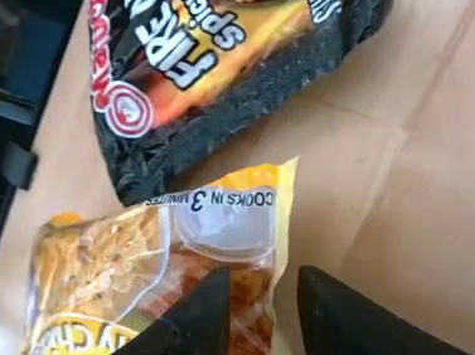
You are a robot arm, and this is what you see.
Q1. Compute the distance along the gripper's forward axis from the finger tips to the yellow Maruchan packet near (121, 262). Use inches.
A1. 0.6 inches.

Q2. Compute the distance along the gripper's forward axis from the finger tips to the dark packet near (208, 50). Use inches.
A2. 1.6 inches.

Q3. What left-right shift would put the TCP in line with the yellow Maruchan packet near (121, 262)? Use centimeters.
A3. Left 4.1 centimeters.

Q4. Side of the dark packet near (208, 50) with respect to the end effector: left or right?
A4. Left.

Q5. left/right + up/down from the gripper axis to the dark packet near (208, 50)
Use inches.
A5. Left 0.6 inches; up 2.3 inches.

